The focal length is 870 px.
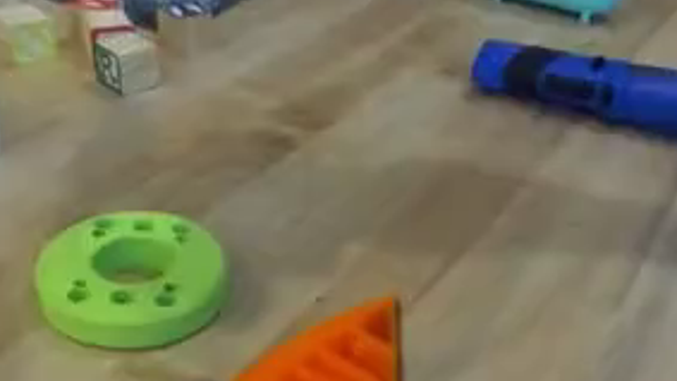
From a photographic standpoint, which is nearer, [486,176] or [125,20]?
[486,176]

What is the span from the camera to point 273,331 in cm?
41.6

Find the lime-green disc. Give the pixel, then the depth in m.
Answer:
(132, 279), 0.440 m

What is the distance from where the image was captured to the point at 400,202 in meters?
0.522

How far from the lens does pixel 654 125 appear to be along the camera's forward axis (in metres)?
0.614

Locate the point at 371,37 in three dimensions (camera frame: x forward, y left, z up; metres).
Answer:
(0.732, -0.029, 0.124)

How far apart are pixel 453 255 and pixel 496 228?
1.58 inches

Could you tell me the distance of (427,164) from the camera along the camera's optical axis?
56.4 cm

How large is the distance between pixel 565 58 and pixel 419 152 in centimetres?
14.4

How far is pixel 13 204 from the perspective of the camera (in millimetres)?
488

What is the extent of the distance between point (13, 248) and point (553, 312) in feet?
0.915

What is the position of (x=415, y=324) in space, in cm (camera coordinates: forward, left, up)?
(42.8, -3.8, -6.7)

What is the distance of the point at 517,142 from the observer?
23.63 inches

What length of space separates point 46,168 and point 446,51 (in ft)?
1.118

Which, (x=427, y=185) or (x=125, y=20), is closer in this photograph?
(x=427, y=185)

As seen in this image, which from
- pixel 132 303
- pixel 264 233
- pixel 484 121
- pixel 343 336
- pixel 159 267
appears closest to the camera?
pixel 343 336

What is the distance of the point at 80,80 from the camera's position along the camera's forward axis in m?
0.619

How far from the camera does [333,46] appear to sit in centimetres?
70.6

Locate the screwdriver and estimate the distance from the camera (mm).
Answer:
[618,87], 611 mm
